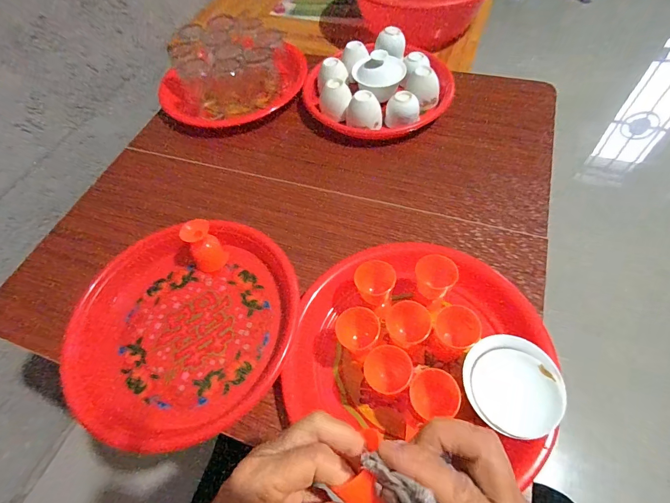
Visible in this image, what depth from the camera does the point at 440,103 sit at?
22.46 inches

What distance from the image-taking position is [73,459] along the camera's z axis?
0.93 m

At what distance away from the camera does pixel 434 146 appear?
0.55 metres

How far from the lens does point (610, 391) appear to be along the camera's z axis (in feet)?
2.68

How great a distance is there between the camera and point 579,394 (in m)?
0.89

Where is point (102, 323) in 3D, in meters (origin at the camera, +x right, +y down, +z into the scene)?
(-0.271, 0.084, 0.419)

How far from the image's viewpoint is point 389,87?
0.56m

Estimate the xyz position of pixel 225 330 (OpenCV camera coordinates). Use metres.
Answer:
(-0.125, 0.090, 0.412)

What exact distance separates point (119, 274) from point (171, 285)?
0.212ft

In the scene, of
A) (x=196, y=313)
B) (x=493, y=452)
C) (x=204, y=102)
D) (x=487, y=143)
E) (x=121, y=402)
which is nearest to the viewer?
(x=493, y=452)

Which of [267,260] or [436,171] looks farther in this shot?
[436,171]

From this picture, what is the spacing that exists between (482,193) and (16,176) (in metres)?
0.79

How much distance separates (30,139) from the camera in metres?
0.65

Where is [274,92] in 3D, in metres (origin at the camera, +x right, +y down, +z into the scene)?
(-0.107, -0.282, 0.637)

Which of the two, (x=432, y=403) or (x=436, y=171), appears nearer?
(x=432, y=403)

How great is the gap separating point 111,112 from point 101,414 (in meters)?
0.66

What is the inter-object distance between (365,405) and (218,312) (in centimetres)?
19.9

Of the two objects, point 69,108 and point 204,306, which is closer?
point 204,306

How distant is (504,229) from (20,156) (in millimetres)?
811

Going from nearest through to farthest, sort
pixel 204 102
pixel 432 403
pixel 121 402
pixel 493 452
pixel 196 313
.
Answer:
pixel 493 452 → pixel 432 403 → pixel 121 402 → pixel 196 313 → pixel 204 102

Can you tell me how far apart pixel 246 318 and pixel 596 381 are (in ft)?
2.89

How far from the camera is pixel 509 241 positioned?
0.44 metres

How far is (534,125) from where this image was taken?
21.37 inches
